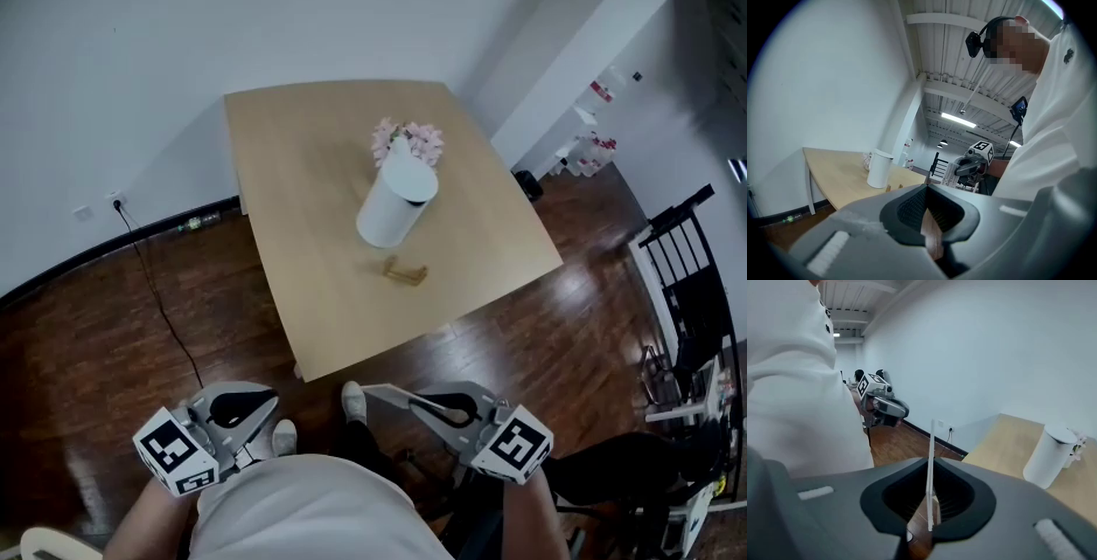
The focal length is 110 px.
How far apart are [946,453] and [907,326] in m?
2.192

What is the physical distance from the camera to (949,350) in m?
1.106

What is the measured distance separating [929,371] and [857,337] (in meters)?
3.971

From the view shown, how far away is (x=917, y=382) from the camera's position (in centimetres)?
174.4

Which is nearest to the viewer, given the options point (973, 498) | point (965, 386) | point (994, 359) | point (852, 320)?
point (973, 498)

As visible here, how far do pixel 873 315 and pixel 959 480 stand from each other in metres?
4.132

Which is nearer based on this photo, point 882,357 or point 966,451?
point 966,451

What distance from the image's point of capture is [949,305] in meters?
0.848

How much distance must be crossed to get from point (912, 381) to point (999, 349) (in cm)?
139.9

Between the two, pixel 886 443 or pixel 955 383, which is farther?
pixel 886 443

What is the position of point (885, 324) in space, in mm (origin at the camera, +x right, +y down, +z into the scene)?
(-939, -2221, 1974)

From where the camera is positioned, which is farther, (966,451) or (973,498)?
(966,451)

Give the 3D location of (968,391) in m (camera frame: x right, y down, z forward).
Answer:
(0.515, -0.319, 1.117)

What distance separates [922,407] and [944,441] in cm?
66.5

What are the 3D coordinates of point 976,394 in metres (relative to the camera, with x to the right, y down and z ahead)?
(0.586, -0.264, 1.054)

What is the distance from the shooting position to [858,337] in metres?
3.188

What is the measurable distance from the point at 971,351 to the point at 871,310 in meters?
3.721

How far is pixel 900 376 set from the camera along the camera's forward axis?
2043 mm

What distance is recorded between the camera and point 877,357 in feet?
8.583

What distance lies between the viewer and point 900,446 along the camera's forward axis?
182.2cm

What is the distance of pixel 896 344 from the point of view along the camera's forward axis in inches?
73.39

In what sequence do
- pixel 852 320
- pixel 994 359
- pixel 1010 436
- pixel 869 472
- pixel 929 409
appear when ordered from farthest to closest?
pixel 852 320 > pixel 929 409 > pixel 994 359 > pixel 1010 436 > pixel 869 472

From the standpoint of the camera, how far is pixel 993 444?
0.546m
